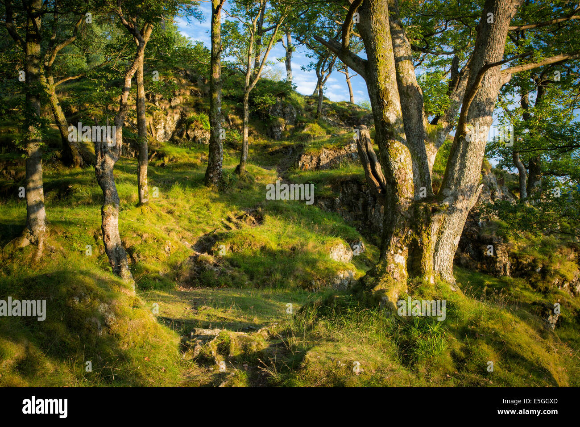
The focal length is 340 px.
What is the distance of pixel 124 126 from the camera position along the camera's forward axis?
17.9 meters

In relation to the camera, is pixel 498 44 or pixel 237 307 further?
pixel 237 307

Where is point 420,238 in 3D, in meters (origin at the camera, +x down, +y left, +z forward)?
(0.51, -2.66, 6.84)

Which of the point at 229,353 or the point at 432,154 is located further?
the point at 432,154

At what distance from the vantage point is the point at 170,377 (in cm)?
473

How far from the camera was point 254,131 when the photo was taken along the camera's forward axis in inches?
933

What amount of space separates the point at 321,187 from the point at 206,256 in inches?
318

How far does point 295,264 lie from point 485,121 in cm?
744

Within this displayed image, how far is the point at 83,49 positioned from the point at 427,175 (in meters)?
17.2

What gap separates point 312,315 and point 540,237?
9.98 meters

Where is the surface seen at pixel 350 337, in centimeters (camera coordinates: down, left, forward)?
(204, -98, 552)

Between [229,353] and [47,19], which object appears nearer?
[229,353]

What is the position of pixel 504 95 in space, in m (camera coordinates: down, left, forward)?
(-5.74, -10.44, 16.39)

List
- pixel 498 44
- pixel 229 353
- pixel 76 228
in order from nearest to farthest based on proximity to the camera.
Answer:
pixel 229 353 < pixel 498 44 < pixel 76 228

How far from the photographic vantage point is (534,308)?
10211 millimetres

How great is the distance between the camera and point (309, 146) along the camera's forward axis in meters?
20.8

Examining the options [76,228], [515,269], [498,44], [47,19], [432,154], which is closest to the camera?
[498,44]

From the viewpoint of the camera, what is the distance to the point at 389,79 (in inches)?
285

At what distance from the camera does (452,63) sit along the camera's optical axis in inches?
475

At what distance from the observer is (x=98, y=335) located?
4945 mm

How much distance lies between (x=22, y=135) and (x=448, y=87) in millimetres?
12946
